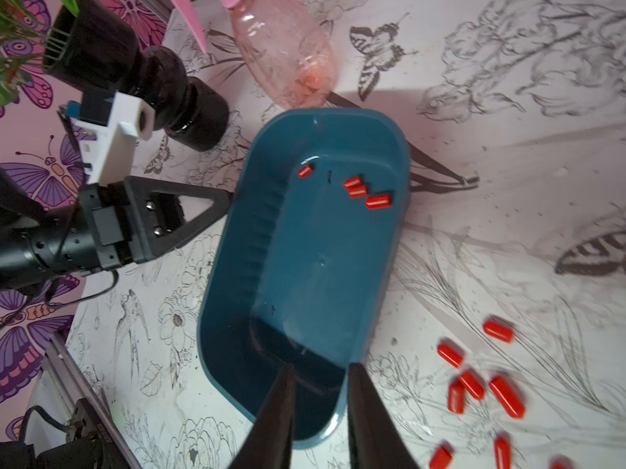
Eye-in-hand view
Looking through the camera, the spot at (467, 83) is about 228 mm away.
Looking through the camera, the spot at (171, 54) is about 337 mm away.
Looking through the camera, the spot at (493, 168) is about 207 mm away.
Looking through the camera, the spot at (253, 277) is about 301 mm away.
Looking through the camera, the spot at (105, 208) is about 206 mm away.
Looking through the camera, the spot at (157, 282) is about 427 mm away.
The distance between the lens and the spot at (336, 63) is 310 mm.
